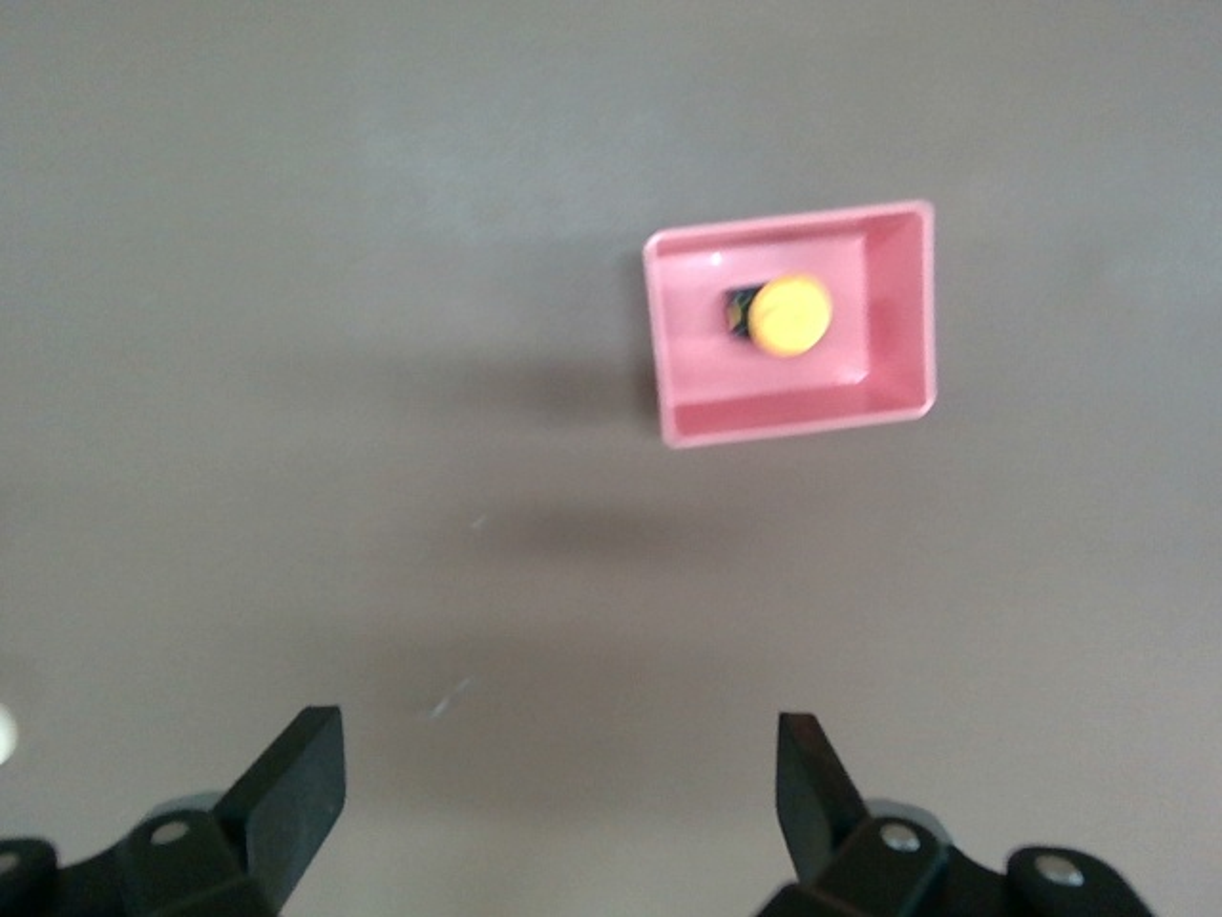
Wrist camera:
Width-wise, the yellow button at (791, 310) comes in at 40 millimeters.
